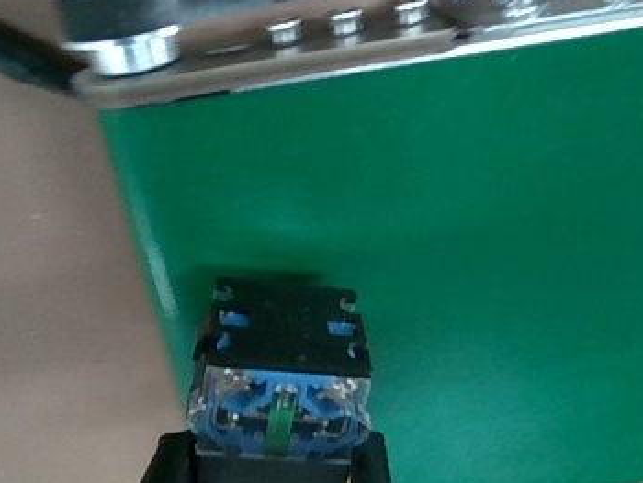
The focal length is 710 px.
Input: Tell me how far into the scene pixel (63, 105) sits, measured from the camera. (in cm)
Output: 21.5 centimeters
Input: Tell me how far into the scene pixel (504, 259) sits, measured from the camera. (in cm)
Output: 18.2 centimeters
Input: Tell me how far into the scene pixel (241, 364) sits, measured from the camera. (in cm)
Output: 14.4 centimeters
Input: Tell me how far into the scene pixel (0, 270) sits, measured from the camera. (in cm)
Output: 23.9 centimeters
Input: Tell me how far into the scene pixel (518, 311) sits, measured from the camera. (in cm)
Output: 19.1 centimeters
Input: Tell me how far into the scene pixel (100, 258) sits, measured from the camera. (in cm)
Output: 24.2 centimeters
